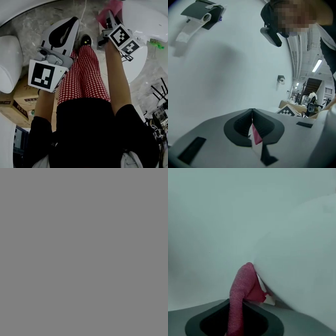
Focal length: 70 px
further back: the surface at column 221, row 261 or the surface at column 295, row 215 - The surface at column 295, row 215.
closer to viewer the surface at column 256, row 253 vs the surface at column 214, row 209 - The surface at column 214, row 209.
the surface at column 190, row 213 camera range - 0.184m.
the surface at column 177, row 283 observed depth - 0.206m.
straight-line distance the surface at column 214, row 209 to the surface at column 256, row 253 - 0.224m.
distance between the surface at column 190, row 213 and the surface at column 193, row 256 - 0.152m.
